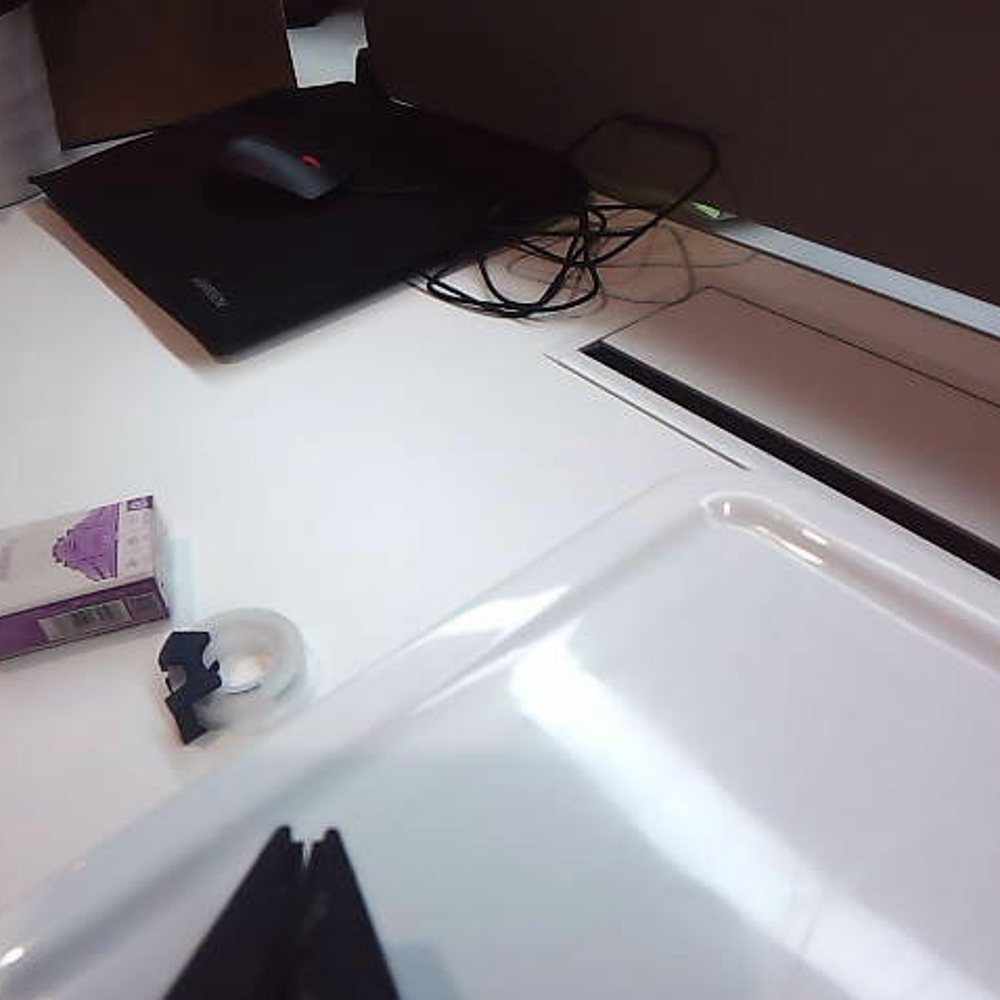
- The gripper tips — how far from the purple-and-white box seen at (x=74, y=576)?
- The gap is 29.3cm.
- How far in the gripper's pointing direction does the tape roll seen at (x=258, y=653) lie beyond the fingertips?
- It's 19.7cm.
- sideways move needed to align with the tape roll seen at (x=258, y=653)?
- Maybe 4.5cm to the left.
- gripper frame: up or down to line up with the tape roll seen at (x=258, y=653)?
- For pointing at the tape roll seen at (x=258, y=653), the required vertical shift in the tool frame is down.
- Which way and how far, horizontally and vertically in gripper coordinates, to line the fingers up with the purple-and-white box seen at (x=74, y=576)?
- It's 12.0cm to the left and 13.4cm down in the gripper's frame.
